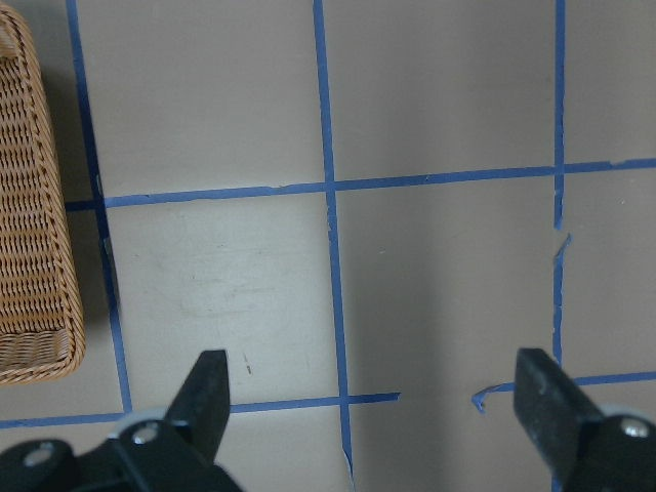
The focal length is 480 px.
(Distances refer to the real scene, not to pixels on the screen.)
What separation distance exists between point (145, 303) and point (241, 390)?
0.140 m

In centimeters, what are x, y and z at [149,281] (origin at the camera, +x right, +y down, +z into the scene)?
(-19.7, 3.9, 50.6)

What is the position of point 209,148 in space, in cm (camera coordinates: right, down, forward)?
(-12.8, -9.7, 48.4)

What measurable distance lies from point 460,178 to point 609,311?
0.734ft

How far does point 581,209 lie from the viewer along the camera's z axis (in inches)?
19.87

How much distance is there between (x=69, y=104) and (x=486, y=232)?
0.442m

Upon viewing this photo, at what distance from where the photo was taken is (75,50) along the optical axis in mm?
465

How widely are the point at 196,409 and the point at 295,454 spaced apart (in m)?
0.475

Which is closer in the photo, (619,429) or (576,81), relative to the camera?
(619,429)

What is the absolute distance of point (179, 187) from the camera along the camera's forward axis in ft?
1.607

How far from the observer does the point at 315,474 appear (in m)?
0.549

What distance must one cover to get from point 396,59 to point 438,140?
9.0 centimetres

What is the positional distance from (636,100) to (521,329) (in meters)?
0.264

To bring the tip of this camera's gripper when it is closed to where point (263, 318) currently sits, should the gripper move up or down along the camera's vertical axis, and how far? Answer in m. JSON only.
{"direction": "down", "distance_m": 0.041}

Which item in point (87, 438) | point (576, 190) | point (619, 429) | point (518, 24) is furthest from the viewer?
point (87, 438)

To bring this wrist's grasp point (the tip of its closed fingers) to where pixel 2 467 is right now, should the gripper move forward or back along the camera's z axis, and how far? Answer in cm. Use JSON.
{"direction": "back", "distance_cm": 6.9}

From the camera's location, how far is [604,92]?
1.589 ft

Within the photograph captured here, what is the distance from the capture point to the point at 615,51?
0.477m

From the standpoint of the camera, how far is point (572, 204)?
1.651ft

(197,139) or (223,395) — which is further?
(197,139)

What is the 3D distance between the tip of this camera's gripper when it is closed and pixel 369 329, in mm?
366

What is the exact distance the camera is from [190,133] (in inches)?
18.95

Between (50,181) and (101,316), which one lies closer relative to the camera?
(50,181)

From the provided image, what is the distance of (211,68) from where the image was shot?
0.471 meters

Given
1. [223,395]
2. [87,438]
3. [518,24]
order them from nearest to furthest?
[223,395] < [518,24] < [87,438]

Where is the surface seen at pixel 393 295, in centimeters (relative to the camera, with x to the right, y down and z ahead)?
(6.1, 5.5, 51.5)

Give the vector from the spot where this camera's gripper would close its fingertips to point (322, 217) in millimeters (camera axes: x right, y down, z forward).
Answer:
(-26, -66, 340)
